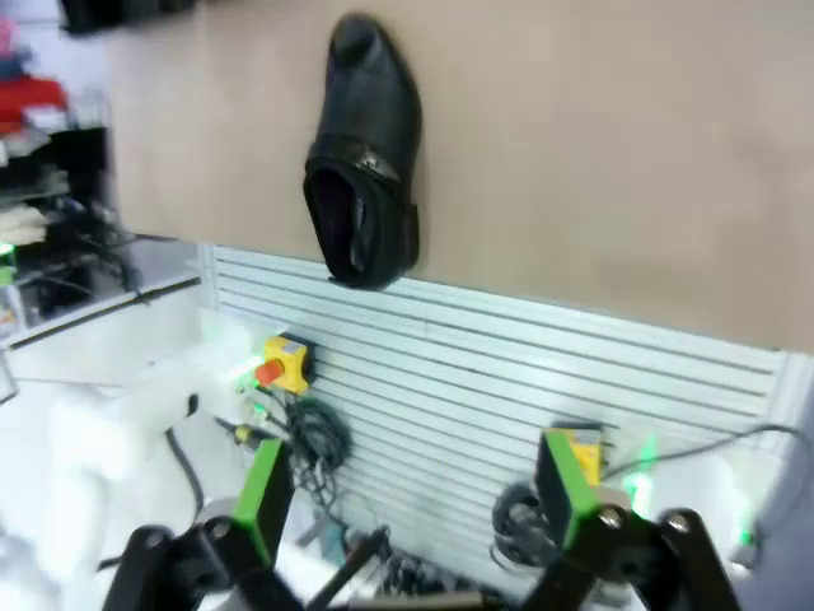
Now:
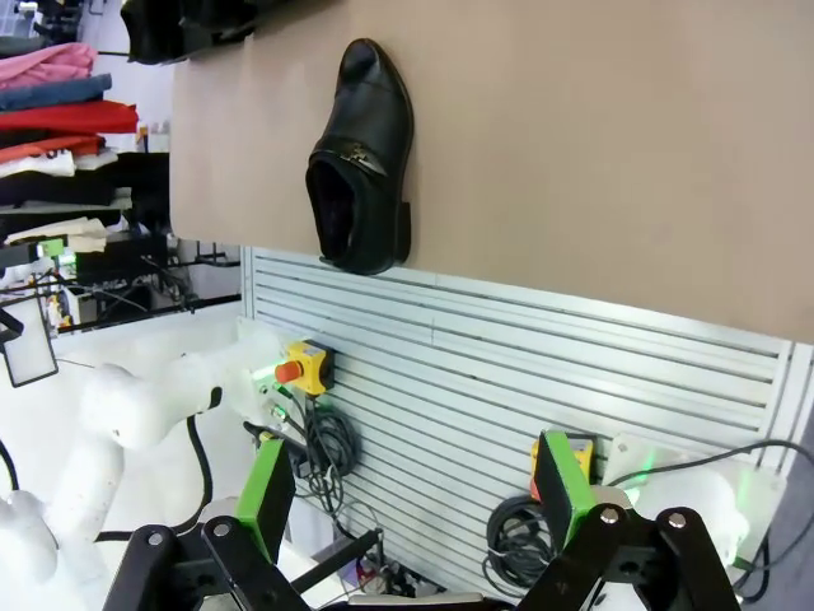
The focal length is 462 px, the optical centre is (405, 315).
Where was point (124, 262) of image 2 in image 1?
[62, 245]
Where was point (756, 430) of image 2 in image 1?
[757, 417]
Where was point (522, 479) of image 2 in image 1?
[526, 466]
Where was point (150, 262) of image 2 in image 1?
[89, 241]
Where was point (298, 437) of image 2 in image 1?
[280, 431]
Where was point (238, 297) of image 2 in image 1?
[194, 282]
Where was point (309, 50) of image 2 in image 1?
[282, 23]
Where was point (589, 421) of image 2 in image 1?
[593, 411]
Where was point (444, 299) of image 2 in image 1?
[438, 292]
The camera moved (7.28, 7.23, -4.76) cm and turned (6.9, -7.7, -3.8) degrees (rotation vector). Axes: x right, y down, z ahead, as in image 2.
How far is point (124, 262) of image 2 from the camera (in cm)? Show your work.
Match in image 1: (62, 245)
Lens distortion: too large to triangulate
Estimated depth: about 261.9 cm
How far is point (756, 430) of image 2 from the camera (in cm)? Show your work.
Match in image 1: (757, 417)
Lens distortion: too large to triangulate
Estimated depth: about 41.6 cm
